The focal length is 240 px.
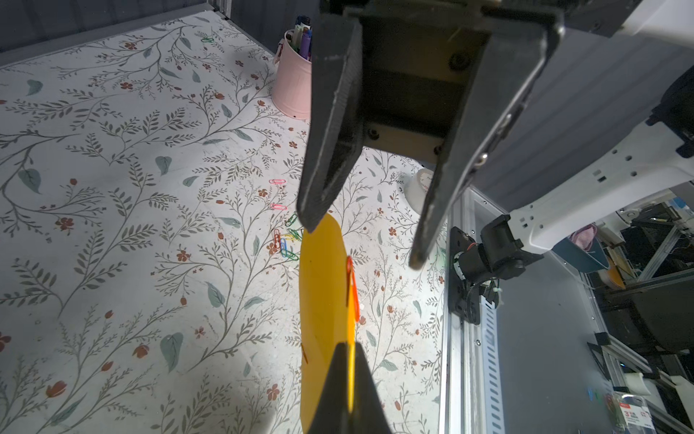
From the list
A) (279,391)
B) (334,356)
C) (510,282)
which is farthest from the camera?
(510,282)

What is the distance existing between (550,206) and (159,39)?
710mm

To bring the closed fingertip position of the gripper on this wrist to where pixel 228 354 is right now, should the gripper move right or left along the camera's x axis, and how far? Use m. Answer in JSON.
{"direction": "left", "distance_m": 0.132}

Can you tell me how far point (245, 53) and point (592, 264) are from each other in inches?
43.55

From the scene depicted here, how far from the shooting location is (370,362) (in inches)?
13.30

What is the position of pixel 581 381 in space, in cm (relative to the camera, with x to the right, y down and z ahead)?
(50.9, 33.3, 52.5)

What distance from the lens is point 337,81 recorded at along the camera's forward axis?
0.338 feet

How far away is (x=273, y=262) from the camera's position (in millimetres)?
343

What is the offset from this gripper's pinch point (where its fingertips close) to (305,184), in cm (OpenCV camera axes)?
(-1.8, -6.4, 1.4)

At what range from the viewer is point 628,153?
293mm

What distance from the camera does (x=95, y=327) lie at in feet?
0.76

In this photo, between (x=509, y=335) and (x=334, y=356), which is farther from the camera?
(x=509, y=335)

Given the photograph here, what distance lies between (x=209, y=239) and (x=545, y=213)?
0.49 metres

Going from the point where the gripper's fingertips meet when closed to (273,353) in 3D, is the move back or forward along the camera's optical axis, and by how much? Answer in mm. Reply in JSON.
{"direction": "forward", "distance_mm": 195}

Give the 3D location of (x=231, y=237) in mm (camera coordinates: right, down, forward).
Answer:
(-157, 27, 333)

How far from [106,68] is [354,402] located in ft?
1.76

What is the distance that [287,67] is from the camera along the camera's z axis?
1.439 ft

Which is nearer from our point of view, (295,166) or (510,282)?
(295,166)

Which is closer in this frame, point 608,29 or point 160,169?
point 608,29

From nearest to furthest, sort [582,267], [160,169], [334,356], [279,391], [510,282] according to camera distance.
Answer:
1. [334,356]
2. [279,391]
3. [160,169]
4. [510,282]
5. [582,267]

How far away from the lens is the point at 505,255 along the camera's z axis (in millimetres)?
415

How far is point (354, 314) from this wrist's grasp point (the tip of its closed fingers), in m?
0.02

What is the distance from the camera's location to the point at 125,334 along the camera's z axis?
0.24 m

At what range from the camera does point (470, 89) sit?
0.09 m

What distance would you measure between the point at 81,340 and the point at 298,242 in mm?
239

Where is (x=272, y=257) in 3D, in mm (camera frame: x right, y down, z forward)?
(-105, 54, 346)

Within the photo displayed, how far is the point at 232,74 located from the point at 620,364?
1.14m
